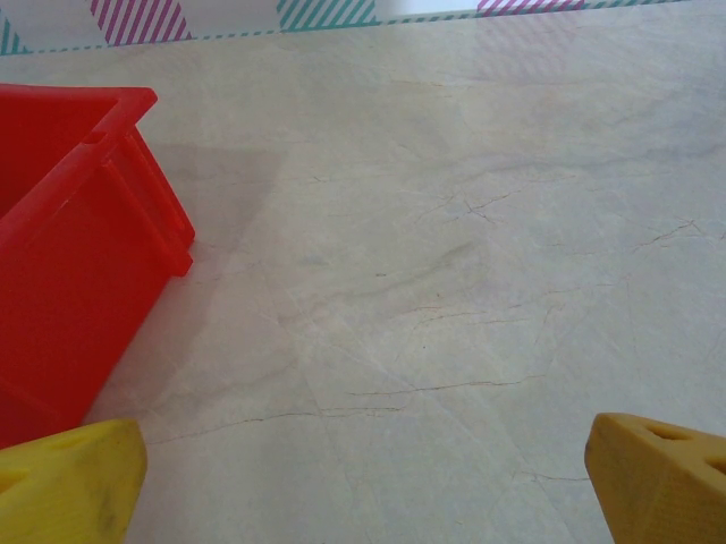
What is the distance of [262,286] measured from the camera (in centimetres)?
20.9

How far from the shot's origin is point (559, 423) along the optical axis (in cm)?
15.5

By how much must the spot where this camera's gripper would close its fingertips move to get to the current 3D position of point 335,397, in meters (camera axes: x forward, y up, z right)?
(0.078, -0.012, -0.010)

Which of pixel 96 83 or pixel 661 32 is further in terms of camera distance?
pixel 96 83

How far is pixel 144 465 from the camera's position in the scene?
0.310 feet

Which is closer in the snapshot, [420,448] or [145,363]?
[420,448]

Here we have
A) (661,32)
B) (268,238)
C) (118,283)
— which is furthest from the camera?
(661,32)

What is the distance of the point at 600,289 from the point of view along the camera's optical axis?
0.615ft

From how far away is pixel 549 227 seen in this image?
0.212 meters

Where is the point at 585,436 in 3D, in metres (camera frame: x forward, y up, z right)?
(0.152, -0.056, 0.078)

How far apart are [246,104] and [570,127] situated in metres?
0.212

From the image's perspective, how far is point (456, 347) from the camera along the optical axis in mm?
178

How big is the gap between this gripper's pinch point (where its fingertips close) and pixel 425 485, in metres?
0.069

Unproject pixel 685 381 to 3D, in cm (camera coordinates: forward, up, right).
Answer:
(16.0, -3.9, 11.9)

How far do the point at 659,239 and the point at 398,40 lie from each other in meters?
0.250

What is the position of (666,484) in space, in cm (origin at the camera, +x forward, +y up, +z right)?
(7.1, -3.4, 5.0)

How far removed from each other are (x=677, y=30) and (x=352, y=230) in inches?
11.49

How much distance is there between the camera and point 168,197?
198mm

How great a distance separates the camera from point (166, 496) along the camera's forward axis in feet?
0.506

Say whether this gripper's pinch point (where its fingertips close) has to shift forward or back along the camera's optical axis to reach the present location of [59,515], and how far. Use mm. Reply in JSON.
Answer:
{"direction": "back", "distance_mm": 24}

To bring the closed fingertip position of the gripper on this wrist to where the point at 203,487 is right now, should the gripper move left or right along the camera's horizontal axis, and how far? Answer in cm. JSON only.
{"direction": "left", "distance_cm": 5.5}

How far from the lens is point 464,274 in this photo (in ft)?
0.658

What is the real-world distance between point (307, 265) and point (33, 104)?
13.8 cm

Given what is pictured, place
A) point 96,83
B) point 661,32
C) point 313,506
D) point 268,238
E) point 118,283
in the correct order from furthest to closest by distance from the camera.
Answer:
1. point 96,83
2. point 661,32
3. point 268,238
4. point 118,283
5. point 313,506

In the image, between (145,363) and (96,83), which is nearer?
(145,363)

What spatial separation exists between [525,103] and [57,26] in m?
0.437

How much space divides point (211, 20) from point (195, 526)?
41.6 centimetres
